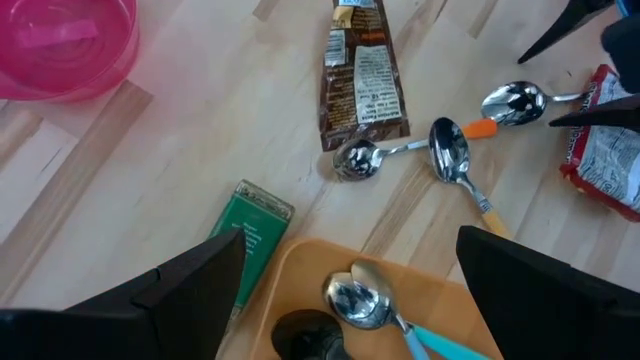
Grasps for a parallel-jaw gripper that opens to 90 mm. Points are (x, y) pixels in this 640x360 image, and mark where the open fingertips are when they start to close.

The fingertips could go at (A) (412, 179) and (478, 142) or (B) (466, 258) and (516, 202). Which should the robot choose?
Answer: A

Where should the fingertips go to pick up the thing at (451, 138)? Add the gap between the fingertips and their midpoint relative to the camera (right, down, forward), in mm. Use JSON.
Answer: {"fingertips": [[420, 193], [473, 129]], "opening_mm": 79, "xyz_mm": [110, -20, 285]}

